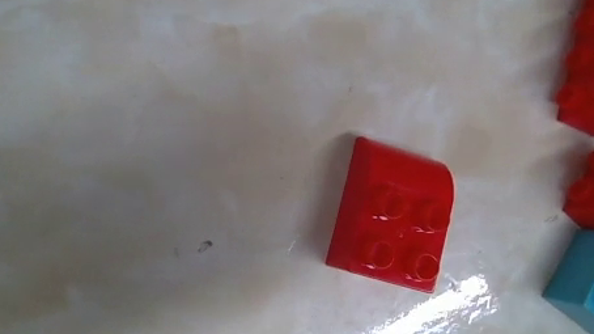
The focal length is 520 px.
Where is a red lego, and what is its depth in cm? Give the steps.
Pixel: (393, 222)
Opposite edges: (379, 277), (410, 153)
Span in pixels = √((410 - 379)² + (277 - 153)²) = 128 px
Physical span ≈ 4.4 cm
Distance = focal length × physical span / span in pixels = 520 × 4.4 / 128 = 17.9 cm
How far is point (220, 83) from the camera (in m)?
0.178
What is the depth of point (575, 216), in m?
0.199
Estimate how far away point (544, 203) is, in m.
0.200
